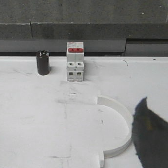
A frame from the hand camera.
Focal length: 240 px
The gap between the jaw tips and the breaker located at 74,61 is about 40.1cm.
